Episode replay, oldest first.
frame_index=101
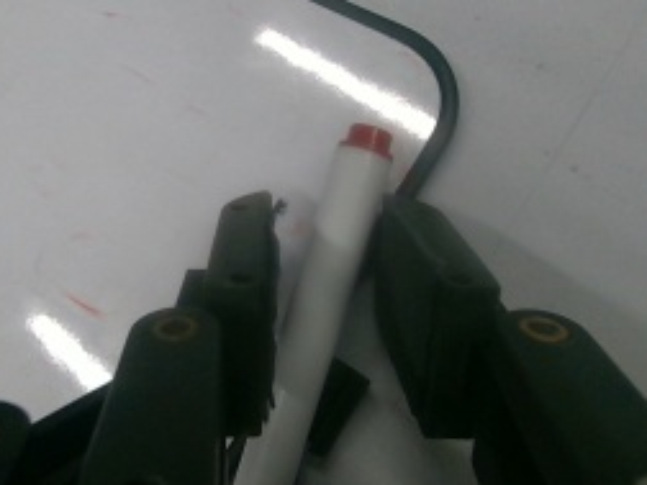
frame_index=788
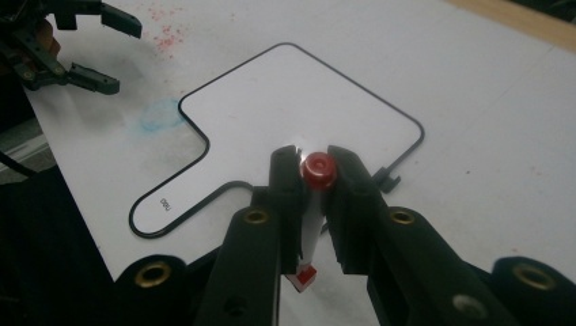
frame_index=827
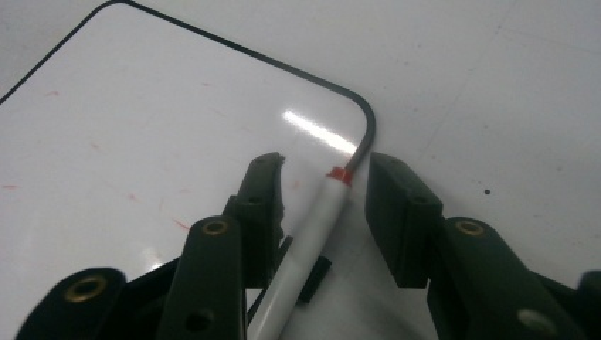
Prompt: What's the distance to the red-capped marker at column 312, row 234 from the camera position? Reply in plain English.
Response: 11.5 cm.

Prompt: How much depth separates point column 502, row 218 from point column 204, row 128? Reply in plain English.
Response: About 3.8 cm further away.

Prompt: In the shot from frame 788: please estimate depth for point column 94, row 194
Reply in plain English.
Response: About 25.4 cm.

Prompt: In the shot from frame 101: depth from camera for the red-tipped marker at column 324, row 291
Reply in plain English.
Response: Looks like 9.3 cm.

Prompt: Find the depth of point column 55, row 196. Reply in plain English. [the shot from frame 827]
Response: Approximately 14.8 cm.

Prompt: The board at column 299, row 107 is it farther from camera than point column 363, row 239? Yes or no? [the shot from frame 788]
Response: yes

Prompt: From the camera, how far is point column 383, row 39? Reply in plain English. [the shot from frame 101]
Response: Somewhere near 12.1 cm.

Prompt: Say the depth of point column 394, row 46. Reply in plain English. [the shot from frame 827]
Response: It's 14.6 cm away.

